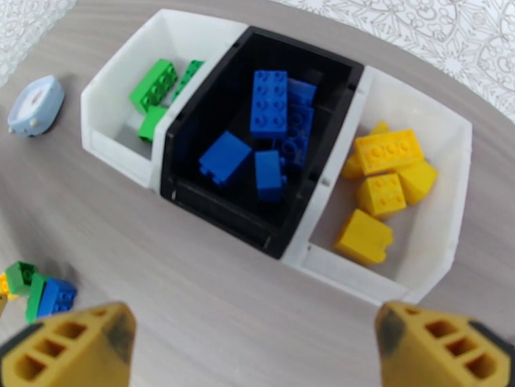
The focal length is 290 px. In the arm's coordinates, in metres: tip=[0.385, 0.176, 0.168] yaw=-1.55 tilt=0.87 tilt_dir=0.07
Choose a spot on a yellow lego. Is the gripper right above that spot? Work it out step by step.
Yellow lego: at (365, 238)
Going straight down, the gripper lands at: (271, 306)
Gap right in the picture ≈ 0.078 m
Gap up in the picture ≈ 0.052 m
Picture right, in the arm's axes = (cos(yaw), sin(yaw)) = (cos(-1.55), sin(-1.55)) = (0.021, -1.000)
Picture up, in the arm's axes = (-sin(yaw), cos(yaw)) = (1.000, 0.021)
Move = gap right × picture right + gap up × picture up = 0.078 × (0.021, -1.000) + 0.052 × (1.000, 0.021) = (0.054, -0.077) m
New position = tip + move = (0.385, 0.176) + (0.054, -0.077) = (0.439, 0.099) m
Length of the move = √(0.054² + (-0.077)²) = 0.094 m
Lined up (within 0.02 m)? 0.094 ≥ 0.02, so no
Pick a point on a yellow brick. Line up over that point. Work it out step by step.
Yellow brick: at (379, 196)
Going straight down, the gripper lands at: (271, 306)
Gap right in the picture ≈ 0.093 m
Gap up in the picture ≈ 0.085 m
Picture right, in the arm's axes = (cos(yaw), sin(yaw)) = (cos(-1.55), sin(-1.55)) = (0.021, -1.000)
Picture up, in the arm's axes = (-sin(yaw), cos(yaw)) = (1.000, 0.021)
Move = gap right × picture right + gap up × picture up = 0.093 × (0.021, -1.000) + 0.085 × (1.000, 0.021) = (0.087, -0.091) m
New position = tip + move = (0.385, 0.176) + (0.087, -0.091) = (0.472, 0.085) m
Length of the move = √(0.087² + (-0.091)²) = 0.126 m
Already lined up (within 0.02 m)? 0.126 ≥ 0.02, so no
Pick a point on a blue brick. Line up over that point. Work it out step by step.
Blue brick: at (269, 102)
Going straight down, the gripper lands at: (271, 306)
Gap right in the picture ≈ 0.002 m
Gap up in the picture ≈ 0.174 m
Picture right, in the arm's axes = (cos(yaw), sin(yaw)) = (cos(-1.55), sin(-1.55)) = (0.021, -1.000)
Picture up, in the arm's axes = (-sin(yaw), cos(yaw)) = (1.000, 0.021)
Move = gap right × picture right + gap up × picture up = 0.002 × (0.021, -1.000) + 0.174 × (1.000, 0.021) = (0.174, 0.002) m
New position = tip + move = (0.385, 0.176) + (0.174, 0.002) = (0.559, 0.178) m
Length of the move = √(0.174² + 0.002²) = 0.174 m
Already lined up (within 0.02 m)? 0.174 ≥ 0.02, so no
